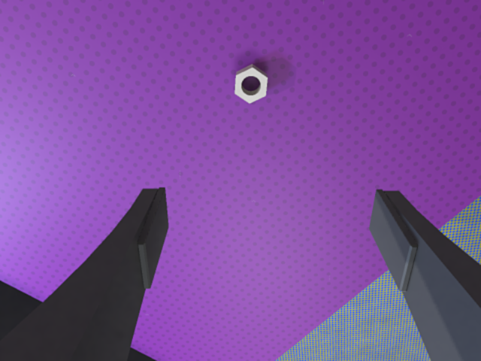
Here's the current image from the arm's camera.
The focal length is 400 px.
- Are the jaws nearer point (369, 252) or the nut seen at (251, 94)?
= nut seen at (251, 94)
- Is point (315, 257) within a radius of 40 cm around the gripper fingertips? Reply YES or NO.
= YES
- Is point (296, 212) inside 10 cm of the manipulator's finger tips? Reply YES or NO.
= NO
